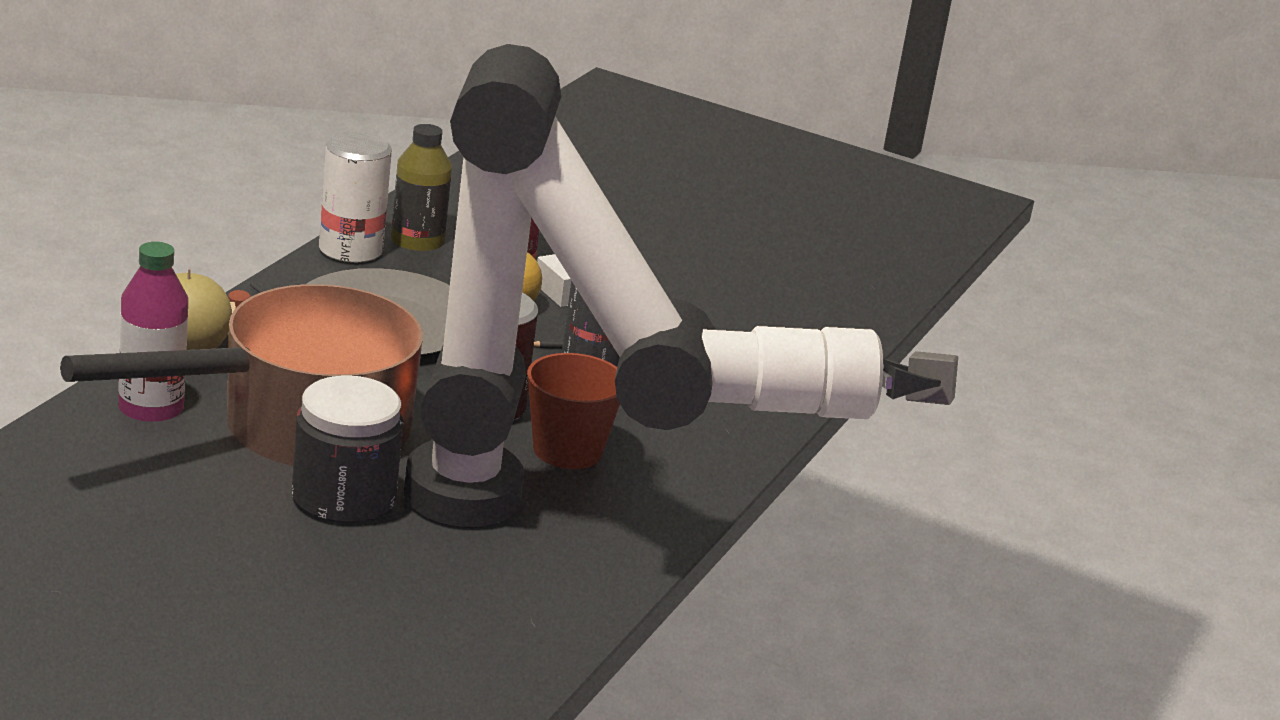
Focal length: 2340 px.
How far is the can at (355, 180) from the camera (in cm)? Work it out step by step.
Physical size ≈ 13.4 cm
Opposite edges: (349, 263), (360, 132)
Size in the image = sqrt((360 - 349)^2 + (263 - 132)^2) = 131 px
Distance = focal length * physical size / size in the image = 2340 * 13.4 / 131 = 239.4 cm
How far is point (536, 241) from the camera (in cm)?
243.2
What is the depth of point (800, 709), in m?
3.313
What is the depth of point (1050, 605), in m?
3.636
